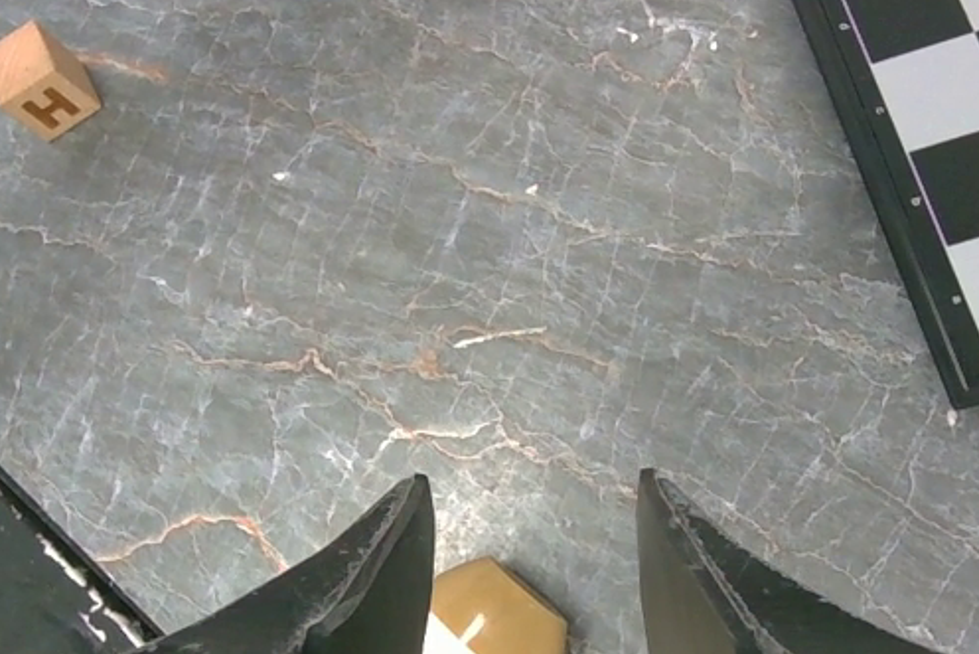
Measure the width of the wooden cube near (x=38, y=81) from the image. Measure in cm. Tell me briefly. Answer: About 3.8 cm across.
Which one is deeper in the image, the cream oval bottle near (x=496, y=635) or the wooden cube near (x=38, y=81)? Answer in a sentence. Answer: I'd go with the wooden cube.
